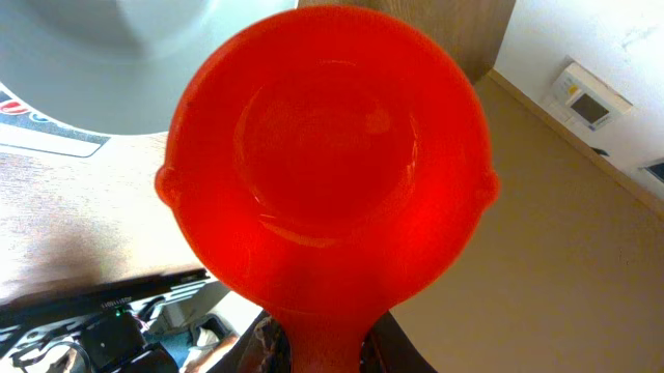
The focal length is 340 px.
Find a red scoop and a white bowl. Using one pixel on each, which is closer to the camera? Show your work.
Red scoop: pixel (328, 181), depth ≈ 9.0 cm
White bowl: pixel (102, 57), depth ≈ 16.2 cm
Compare the depths: 9.0 < 16.2
Answer: red scoop
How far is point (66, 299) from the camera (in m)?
0.398
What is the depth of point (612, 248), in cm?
70.9
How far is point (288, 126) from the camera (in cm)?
8.6
